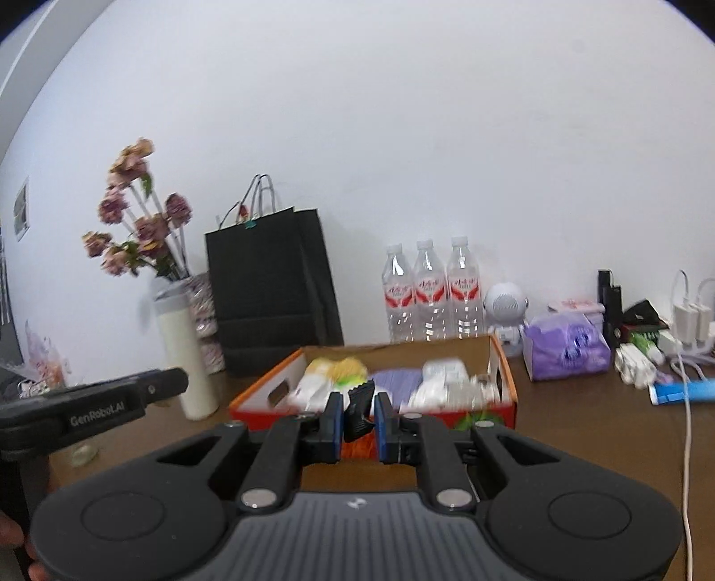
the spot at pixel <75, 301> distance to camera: 42.5 in
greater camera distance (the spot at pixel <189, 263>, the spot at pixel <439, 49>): the spot at pixel <189, 263>
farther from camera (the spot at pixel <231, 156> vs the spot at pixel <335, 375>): the spot at pixel <231, 156>
